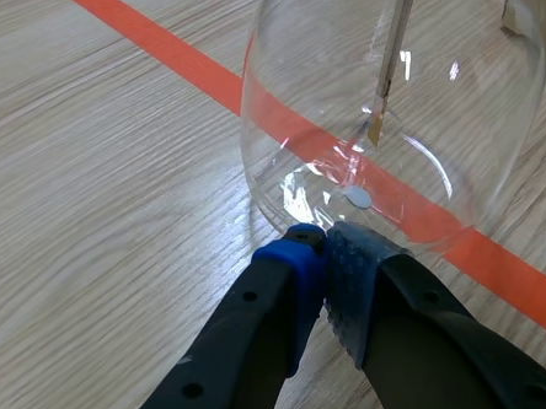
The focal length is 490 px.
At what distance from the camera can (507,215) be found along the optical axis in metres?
0.188

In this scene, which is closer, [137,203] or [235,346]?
[235,346]

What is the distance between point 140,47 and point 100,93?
0.133 feet

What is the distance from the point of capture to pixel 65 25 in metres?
0.274

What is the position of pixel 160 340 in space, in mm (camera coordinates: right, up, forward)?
(-37, -45, 157)

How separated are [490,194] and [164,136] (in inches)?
5.50

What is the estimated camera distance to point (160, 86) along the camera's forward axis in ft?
0.784

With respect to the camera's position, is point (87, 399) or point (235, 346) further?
point (87, 399)

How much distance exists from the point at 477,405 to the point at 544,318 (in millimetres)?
111

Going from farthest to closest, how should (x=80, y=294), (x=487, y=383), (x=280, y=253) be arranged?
1. (x=80, y=294)
2. (x=280, y=253)
3. (x=487, y=383)

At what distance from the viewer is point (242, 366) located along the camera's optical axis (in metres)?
0.072

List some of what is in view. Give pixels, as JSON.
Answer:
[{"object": "thin rod", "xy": [396, 31]}]

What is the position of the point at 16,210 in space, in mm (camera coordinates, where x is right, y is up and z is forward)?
(-101, -3, 192)

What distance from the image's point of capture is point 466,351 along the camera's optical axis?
73 millimetres

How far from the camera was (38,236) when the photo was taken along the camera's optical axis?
0.604ft

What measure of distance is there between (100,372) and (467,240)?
13.7 cm

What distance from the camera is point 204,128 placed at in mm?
220

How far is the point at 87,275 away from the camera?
173 millimetres
